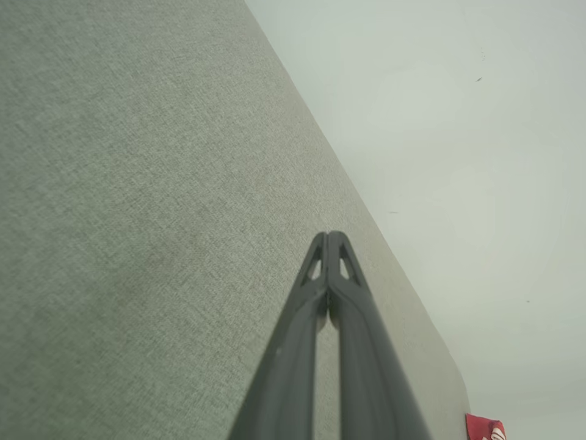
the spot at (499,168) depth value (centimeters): 53.5
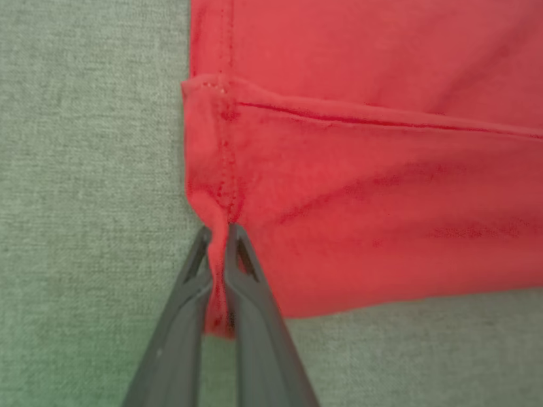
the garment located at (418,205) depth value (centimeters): 12.7
